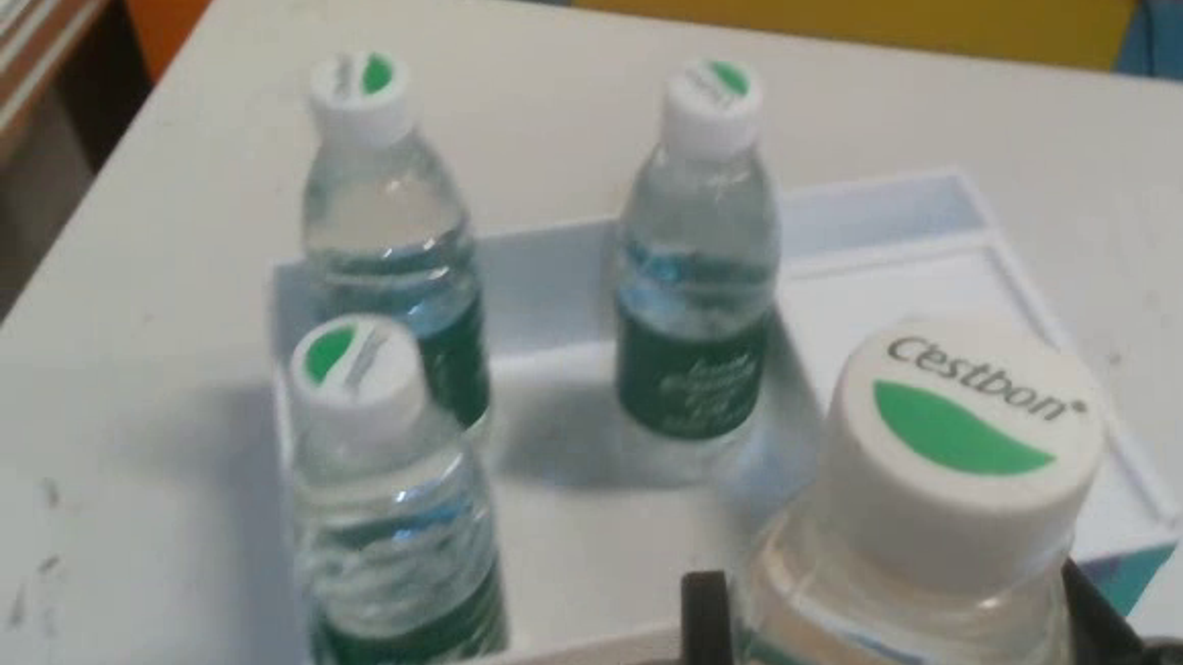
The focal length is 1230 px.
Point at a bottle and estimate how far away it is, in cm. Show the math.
Location: (396, 553)
Edges: (294, 506), (484, 482)
Span in pixels = sqrt((484 - 294)^2 + (506 - 482)^2) = 192 px
True span: about 5.3 cm
Depth = focal length * true span / span in pixels = 1230 * 5.3 / 192 = 34.0 cm
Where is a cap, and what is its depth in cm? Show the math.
Location: (714, 94)
Edges: (663, 105), (759, 114)
Span in pixels = sqrt((759 - 663)^2 + (114 - 105)^2) = 96 px
True span: about 3.0 cm
Depth = focal length * true span / span in pixels = 1230 * 3.0 / 96 = 38.4 cm
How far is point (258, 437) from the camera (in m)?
0.53
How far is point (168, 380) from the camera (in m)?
0.54
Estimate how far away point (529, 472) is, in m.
0.52
